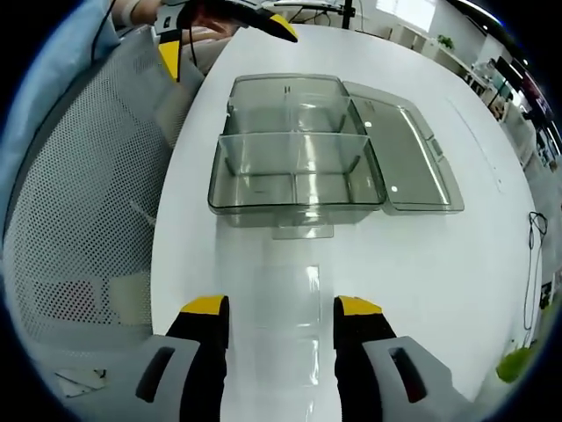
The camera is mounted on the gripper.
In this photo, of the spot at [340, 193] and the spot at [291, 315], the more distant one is the spot at [340, 193].
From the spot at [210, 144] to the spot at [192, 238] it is 10 cm.
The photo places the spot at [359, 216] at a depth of 13 cm.
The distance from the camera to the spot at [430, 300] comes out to 12 cm.
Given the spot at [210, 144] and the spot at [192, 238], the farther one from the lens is the spot at [210, 144].
